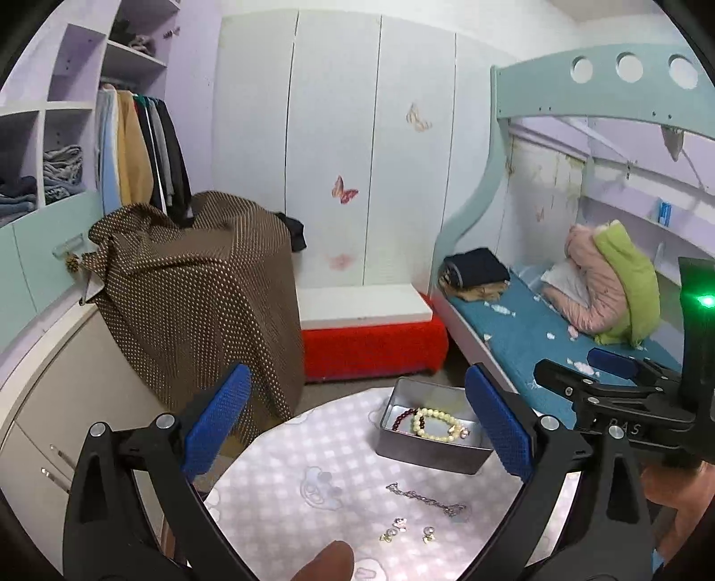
Checking pixel (167, 421) against pixel (458, 267), the one with less depth is pixel (167, 421).
Ranking pixel (366, 352) and pixel (436, 474) by depth, the farther comes out as pixel (366, 352).
Along the camera's viewing axis, pixel (368, 159) is 117.5 cm out.
Along the camera's viewing axis, pixel (182, 185) is 91.8 cm out.
